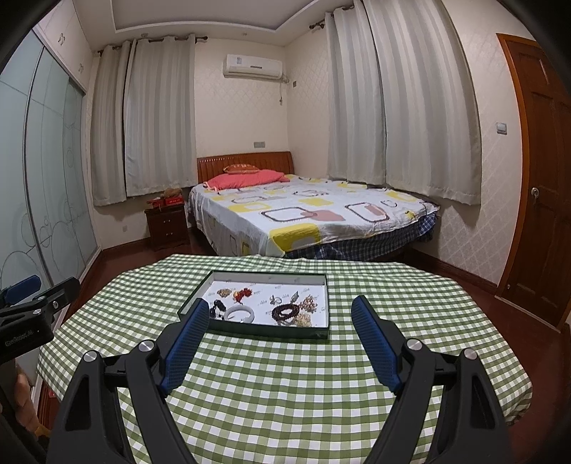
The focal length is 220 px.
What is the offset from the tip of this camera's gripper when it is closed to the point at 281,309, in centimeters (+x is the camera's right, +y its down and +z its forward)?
(0.3, 11.2, 35.3)

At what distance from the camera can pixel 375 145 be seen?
5.531 ft

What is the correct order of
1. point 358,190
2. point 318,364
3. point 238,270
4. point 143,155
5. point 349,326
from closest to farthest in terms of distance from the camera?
point 318,364, point 349,326, point 238,270, point 358,190, point 143,155

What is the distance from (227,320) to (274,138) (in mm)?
2991

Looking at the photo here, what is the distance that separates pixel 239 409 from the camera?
261mm

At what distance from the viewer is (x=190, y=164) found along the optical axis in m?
2.348

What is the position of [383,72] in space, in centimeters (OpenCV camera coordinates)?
(93.8, -154.3, 133.7)

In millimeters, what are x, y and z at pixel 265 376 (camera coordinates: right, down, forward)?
(-23, 225, 326)

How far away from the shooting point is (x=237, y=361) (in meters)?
0.358

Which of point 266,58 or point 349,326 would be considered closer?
point 349,326

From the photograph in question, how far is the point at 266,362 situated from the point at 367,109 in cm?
211.6

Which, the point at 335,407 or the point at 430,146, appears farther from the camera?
the point at 430,146

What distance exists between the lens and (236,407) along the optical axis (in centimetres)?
26.4

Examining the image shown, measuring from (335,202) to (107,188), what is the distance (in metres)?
2.463

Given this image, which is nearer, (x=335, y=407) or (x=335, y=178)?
(x=335, y=407)

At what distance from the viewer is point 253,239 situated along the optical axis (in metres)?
0.915

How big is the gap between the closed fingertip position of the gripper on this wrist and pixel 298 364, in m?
0.283

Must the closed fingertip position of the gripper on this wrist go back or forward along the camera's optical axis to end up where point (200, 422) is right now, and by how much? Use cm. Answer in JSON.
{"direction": "forward", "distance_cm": 10.1}

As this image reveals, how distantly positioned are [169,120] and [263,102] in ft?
4.442

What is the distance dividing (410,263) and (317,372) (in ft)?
5.558

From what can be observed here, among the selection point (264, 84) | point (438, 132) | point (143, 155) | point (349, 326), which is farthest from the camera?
point (264, 84)

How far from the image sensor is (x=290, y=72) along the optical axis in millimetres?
2495

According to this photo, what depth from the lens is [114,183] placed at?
6.367ft

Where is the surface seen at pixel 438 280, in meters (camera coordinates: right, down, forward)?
(0.498, 0.112, 0.545)

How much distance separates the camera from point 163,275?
2.202ft

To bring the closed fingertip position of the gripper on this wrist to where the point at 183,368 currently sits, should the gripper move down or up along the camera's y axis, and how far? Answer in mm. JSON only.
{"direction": "down", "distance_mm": 17}

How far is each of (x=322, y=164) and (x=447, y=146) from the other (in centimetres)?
161.8
